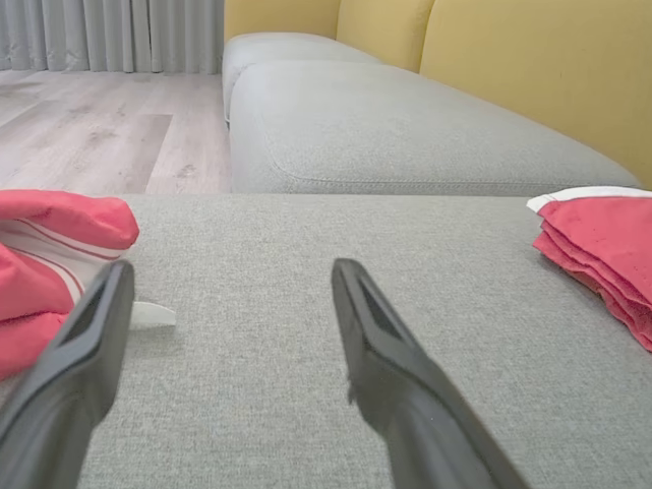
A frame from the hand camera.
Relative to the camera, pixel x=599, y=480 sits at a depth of 22.5 centimetres.
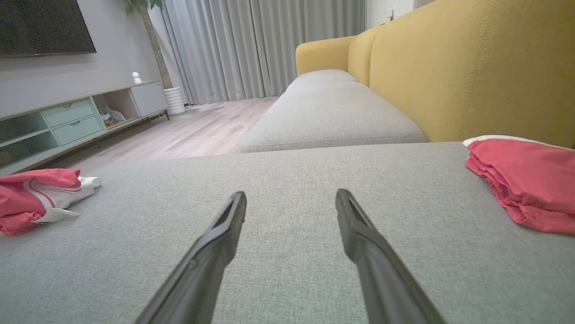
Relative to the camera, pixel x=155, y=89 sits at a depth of 269.4 centimetres.
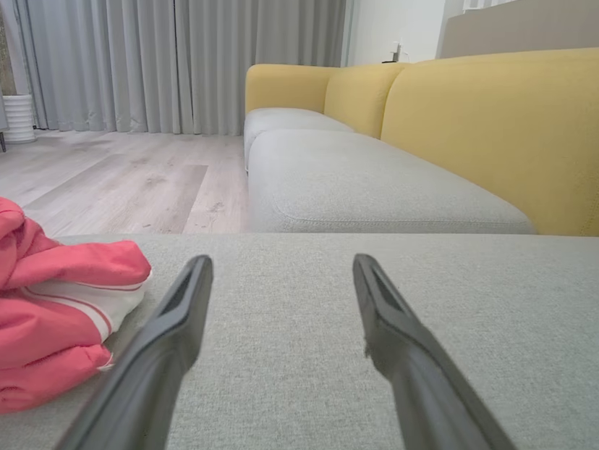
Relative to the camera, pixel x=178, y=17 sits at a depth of 327.0 centimetres.
